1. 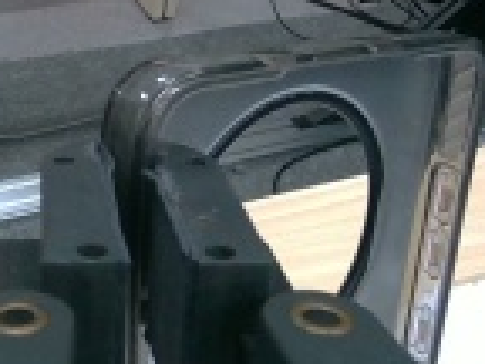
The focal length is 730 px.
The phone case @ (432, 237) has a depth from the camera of 0.181 m.
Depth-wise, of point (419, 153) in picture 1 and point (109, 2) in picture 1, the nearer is point (419, 153) in picture 1.
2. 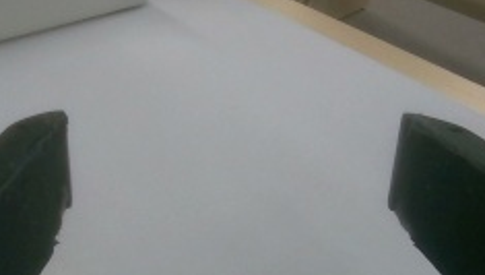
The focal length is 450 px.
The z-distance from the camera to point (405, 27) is 2.229 m.
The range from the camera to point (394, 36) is 2.141 m.
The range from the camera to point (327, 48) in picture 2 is 0.450 m.
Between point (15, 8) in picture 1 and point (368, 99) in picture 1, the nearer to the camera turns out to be point (368, 99) in picture 1.
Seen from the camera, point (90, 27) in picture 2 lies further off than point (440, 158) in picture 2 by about 0.311 m.
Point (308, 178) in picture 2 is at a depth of 0.302 m.
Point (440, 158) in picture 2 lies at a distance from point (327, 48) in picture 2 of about 0.374 m.
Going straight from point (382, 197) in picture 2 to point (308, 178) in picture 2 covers 0.048 m.
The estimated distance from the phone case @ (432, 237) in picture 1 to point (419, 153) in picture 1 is 0.022 m.
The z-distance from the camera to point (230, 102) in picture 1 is 0.127 m.
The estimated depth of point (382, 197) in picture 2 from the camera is 0.301 m.
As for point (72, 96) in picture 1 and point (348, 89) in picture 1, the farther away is point (72, 96) in picture 1.
